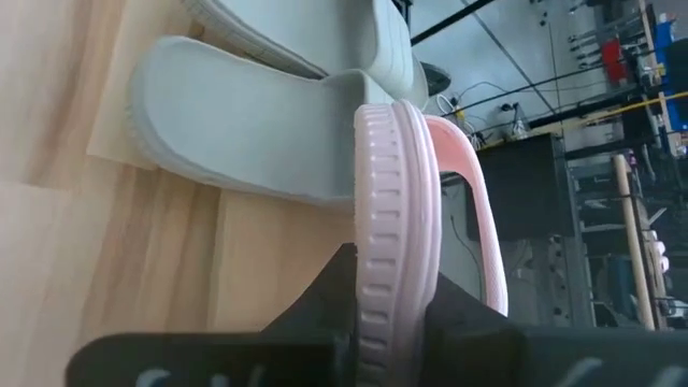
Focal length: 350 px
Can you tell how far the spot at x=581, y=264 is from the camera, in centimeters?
The depth of the spot at x=581, y=264 is 218.3 centimeters.
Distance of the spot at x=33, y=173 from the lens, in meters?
The spot at x=33, y=173 lies at roughly 0.195 meters from the camera.
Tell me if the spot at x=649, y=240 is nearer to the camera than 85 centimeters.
Nope
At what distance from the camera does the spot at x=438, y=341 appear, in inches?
The depth of the spot at x=438, y=341 is 2.6 inches.
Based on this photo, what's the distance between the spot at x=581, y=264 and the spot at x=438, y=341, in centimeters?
Measured in 3D, the distance from the spot at x=581, y=264 to the spot at x=438, y=341 is 262.8 centimeters.
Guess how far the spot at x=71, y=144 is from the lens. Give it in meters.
From the viewpoint of this photo, the spot at x=71, y=144 is 0.210 meters away.
